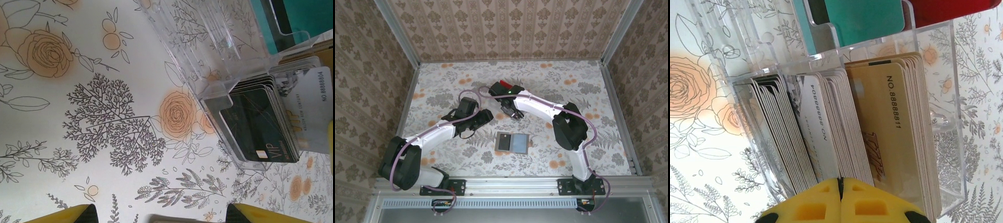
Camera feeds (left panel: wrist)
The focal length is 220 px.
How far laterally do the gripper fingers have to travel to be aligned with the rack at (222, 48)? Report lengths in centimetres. In the left-right direction, the rack at (222, 48) is displaced from the claw by 6.1 cm to the right.
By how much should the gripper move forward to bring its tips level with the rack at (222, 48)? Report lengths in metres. For the fingertips to be even with the rack at (222, 48), the arm must advance 0.158 m.
